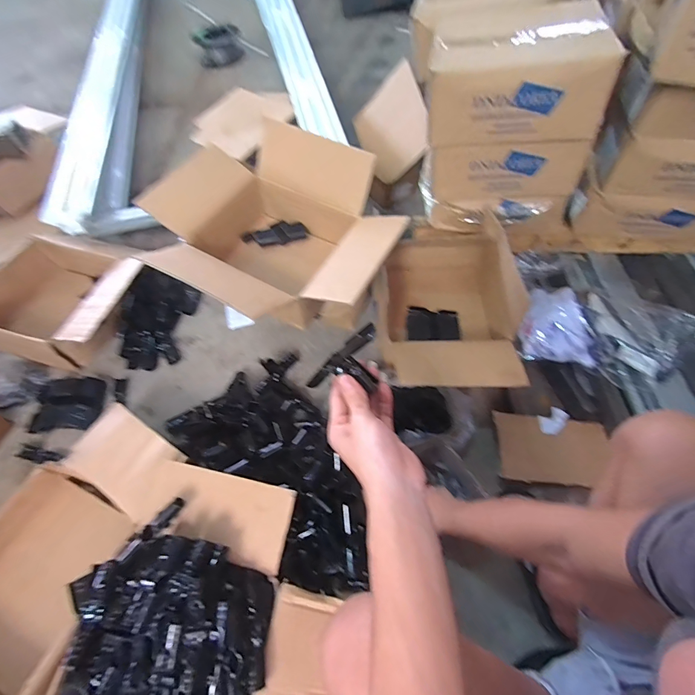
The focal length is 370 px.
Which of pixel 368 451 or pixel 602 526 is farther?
pixel 602 526

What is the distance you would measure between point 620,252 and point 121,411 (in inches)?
51.83

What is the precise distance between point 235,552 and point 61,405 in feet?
2.065

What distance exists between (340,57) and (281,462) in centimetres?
175.4

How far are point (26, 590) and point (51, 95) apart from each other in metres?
2.262

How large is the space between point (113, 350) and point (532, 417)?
1064 millimetres

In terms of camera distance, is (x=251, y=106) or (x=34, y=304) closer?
(x=34, y=304)

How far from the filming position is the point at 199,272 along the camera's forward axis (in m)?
0.739

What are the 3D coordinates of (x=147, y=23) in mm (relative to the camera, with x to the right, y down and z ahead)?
(-1123, -1818, 2094)

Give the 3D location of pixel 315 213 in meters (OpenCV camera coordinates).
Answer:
(-0.081, -0.344, 0.955)

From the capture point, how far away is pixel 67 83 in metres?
1.933

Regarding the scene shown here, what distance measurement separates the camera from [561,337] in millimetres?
854

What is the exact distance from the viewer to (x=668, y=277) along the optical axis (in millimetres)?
1004

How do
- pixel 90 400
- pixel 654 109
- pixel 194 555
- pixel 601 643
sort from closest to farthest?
pixel 601 643, pixel 194 555, pixel 654 109, pixel 90 400

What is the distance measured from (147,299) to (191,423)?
1.261 ft

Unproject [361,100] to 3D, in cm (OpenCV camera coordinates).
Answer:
(6.1, -111.3, 168.3)

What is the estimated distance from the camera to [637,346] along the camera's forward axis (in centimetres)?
82.5

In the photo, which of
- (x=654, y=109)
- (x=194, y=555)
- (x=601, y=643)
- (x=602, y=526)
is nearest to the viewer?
(x=602, y=526)

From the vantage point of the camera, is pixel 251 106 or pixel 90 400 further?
pixel 251 106

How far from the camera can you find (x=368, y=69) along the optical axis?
1.705 meters

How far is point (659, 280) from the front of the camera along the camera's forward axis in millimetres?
1000

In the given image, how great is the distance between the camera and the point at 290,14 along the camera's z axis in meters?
1.604

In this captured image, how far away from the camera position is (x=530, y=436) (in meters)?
0.821
